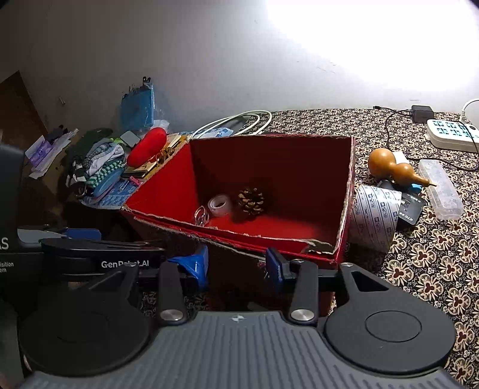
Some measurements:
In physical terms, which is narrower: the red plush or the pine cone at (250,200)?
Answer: the pine cone
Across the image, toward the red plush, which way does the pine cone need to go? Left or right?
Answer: left
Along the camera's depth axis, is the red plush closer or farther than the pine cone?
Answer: farther
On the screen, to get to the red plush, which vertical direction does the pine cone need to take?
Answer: up
